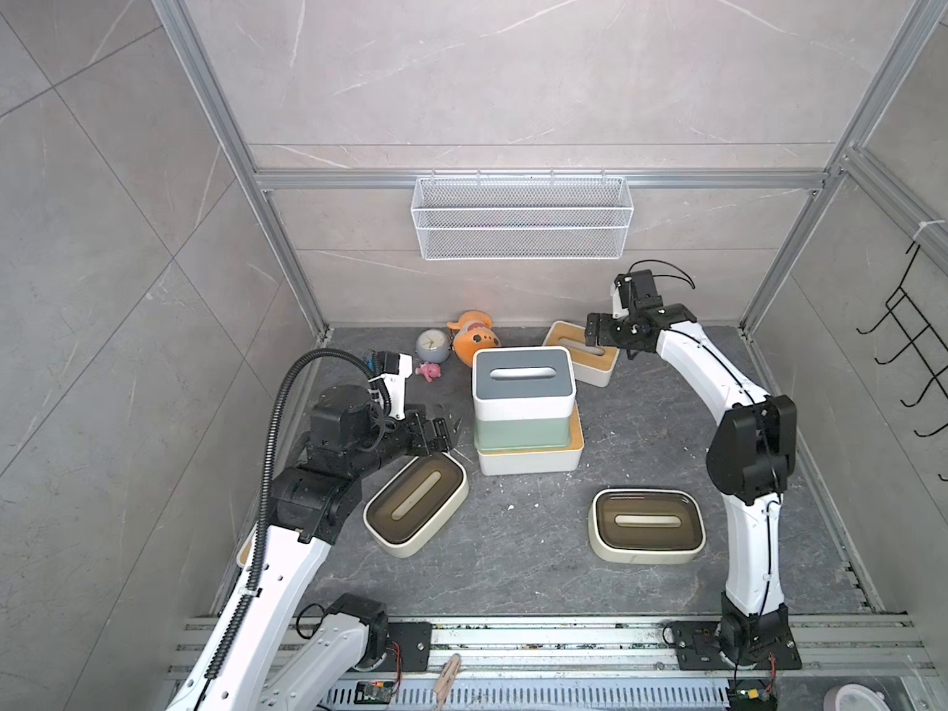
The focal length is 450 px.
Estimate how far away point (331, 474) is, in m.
0.513
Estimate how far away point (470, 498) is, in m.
0.919
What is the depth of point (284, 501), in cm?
46.8
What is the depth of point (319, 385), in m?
1.119
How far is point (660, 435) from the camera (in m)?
1.020
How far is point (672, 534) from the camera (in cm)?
82.2
